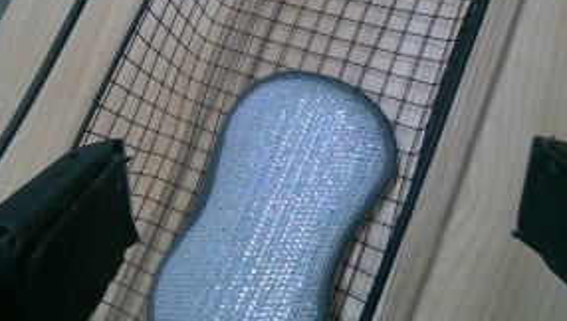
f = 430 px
What distance separates the point at x=377, y=181 from the camera? Roughly is fine. Reply in plain English.
=> In this image, the depth of the point at x=377, y=181 is roughly 0.22m.
Quick check: how far is the point at x=76, y=254 from the point at x=498, y=129? Roughly is fine. Reply in plain English.
=> The straight-line distance between the point at x=76, y=254 and the point at x=498, y=129 is 0.21m.
what depth is the point at x=76, y=254 at
Roughly is fine. Reply in plain English.
=> The camera sees the point at x=76, y=254 at a depth of 0.07m.
what is distance of the point at x=60, y=143 to the camera
Roughly is fine. Reply in plain English.
=> In camera coordinates, the point at x=60, y=143 has a depth of 0.30m.
